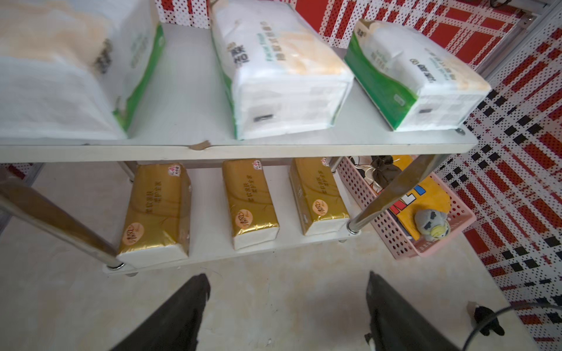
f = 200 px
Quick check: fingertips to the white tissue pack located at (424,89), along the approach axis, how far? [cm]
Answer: 12.2 cm
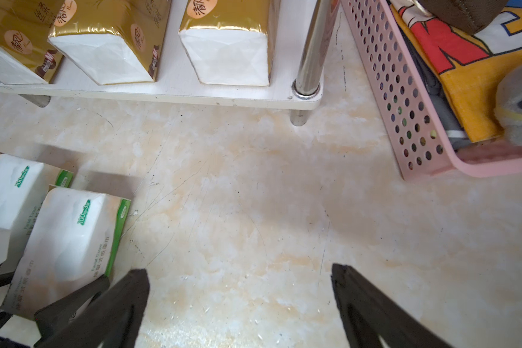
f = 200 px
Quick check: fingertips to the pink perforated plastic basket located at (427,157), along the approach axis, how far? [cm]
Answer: 13.0 cm
